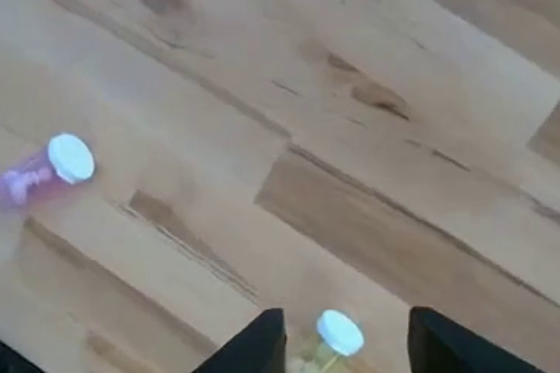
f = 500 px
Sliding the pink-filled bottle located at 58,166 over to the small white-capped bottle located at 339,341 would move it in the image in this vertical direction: down.
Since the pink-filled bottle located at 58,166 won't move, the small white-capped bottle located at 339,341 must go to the left in the image to meet it.
